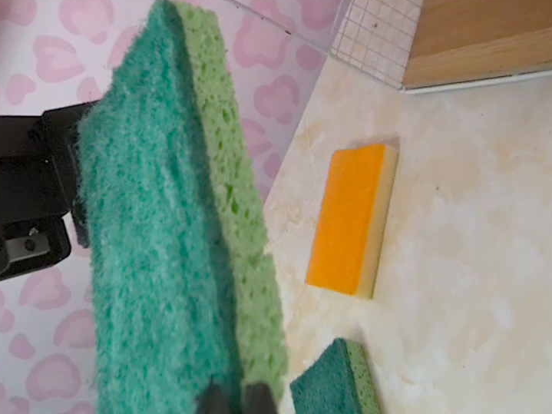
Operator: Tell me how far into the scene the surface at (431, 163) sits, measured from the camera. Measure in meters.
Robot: In this image, the depth of the surface at (431, 163) is roughly 0.395 meters.
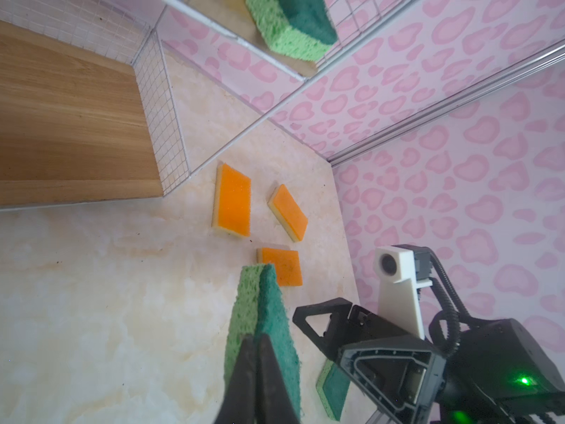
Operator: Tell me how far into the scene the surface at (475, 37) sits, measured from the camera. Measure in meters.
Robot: In this image, the depth of the surface at (475, 37) is roughly 0.579 meters.
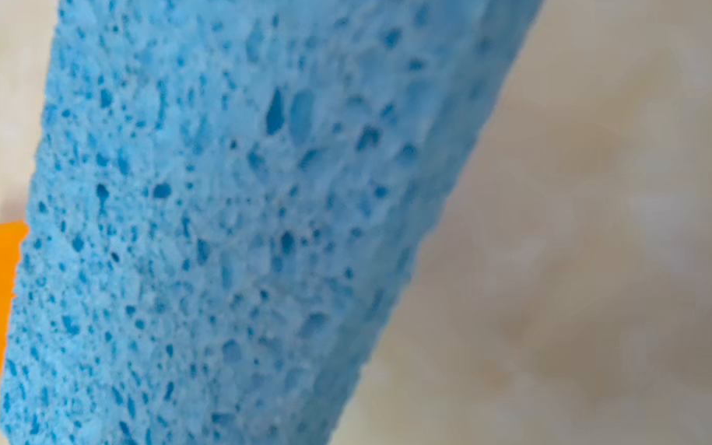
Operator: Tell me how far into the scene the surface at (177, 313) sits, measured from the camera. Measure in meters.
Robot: In this image, the depth of the surface at (177, 313) is roughly 0.079 meters.
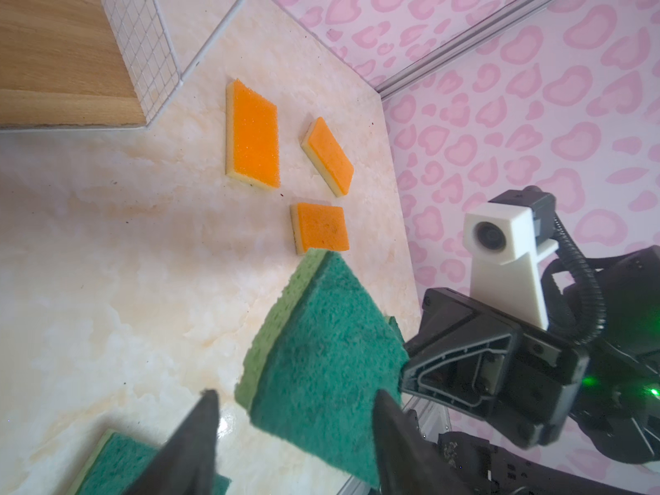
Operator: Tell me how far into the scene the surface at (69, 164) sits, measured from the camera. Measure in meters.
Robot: In this image, the depth of the surface at (69, 164) is roughly 0.189 meters.
